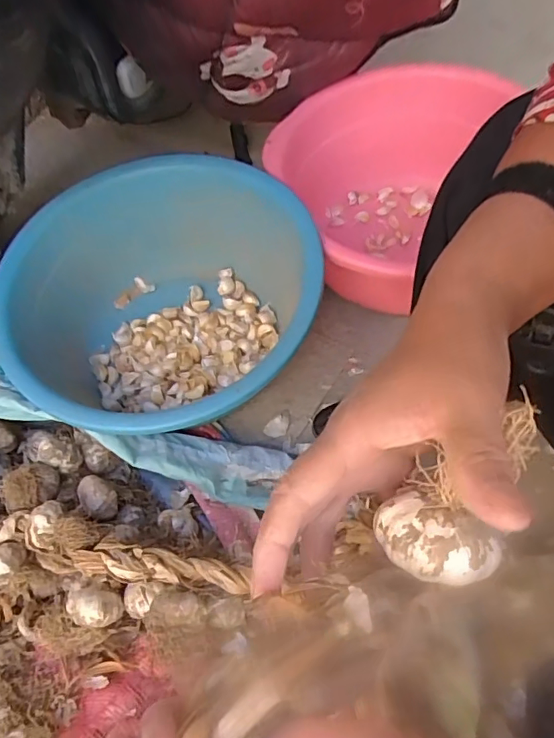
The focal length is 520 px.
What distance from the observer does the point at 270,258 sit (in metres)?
0.823

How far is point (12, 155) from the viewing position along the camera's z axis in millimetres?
780

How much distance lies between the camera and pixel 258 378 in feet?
2.010

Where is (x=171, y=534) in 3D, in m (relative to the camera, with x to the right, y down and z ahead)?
(-0.132, 0.211, 0.614)

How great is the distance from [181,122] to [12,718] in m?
0.986

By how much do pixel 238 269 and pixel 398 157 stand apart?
1.093ft

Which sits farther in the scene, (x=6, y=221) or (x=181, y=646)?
(x=6, y=221)

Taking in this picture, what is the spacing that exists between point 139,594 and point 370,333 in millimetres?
525

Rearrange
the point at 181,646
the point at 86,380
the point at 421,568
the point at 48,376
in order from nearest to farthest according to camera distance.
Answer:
1. the point at 421,568
2. the point at 181,646
3. the point at 48,376
4. the point at 86,380

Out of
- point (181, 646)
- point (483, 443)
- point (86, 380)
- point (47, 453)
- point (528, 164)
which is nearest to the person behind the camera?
point (483, 443)

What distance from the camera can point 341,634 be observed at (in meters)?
0.207

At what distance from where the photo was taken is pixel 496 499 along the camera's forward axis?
17.2 cm

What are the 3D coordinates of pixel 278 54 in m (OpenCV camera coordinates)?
(-0.002, -0.408, 0.769)

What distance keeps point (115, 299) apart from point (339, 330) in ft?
1.194

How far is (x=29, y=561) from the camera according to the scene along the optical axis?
1.765 feet

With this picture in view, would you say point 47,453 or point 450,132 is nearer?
point 47,453

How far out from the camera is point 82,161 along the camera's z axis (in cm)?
106.8

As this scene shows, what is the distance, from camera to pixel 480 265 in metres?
0.250

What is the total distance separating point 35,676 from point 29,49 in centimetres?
60.5

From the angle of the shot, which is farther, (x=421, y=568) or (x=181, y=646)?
(x=181, y=646)

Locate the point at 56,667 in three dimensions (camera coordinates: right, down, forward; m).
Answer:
(-0.236, 0.320, 0.498)

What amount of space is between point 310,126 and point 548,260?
68.5 cm

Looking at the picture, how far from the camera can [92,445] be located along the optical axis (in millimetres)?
648
